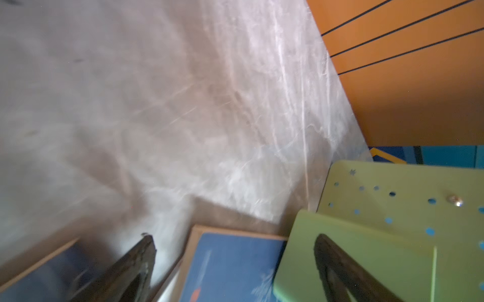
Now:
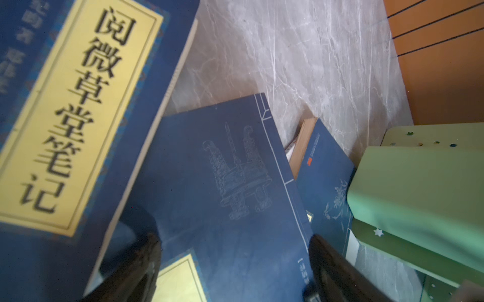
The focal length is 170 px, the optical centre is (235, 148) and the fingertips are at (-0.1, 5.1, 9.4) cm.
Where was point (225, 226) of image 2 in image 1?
out of view
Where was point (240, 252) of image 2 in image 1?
out of view
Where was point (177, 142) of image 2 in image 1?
out of view
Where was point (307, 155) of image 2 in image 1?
[189, 290]
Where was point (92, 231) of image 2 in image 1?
out of view
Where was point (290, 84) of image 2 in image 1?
[165, 184]
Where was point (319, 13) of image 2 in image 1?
[210, 65]
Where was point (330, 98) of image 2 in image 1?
[242, 169]
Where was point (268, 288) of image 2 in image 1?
out of view
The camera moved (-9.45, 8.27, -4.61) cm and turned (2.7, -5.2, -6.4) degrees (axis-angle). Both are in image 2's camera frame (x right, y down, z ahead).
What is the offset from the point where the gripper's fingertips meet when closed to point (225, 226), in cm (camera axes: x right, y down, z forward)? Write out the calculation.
Same point in image 1: out of view, so can't triangulate
Depth by eye ≈ 11.0 cm
Right of the camera ≈ -0.7 cm
Down from the camera ≈ 4.8 cm
Offset = (right, down, depth) - fingertips = (-0.7, 4.8, 11.0) - (-0.1, 5.1, 9.4) = (-0.6, -0.3, 1.6) cm
Between the fingers? no
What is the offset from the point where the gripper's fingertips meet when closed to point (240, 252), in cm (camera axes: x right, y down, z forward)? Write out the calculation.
Same point in image 1: out of view, so can't triangulate
Depth by eye ≈ 11.3 cm
Right of the camera ≈ 0.3 cm
Down from the camera ≈ 6.5 cm
Offset = (right, down, depth) - fingertips = (0.3, 6.5, 11.3) - (-0.1, 5.1, 9.4) = (0.4, 1.4, 1.9) cm
Between the fingers? no
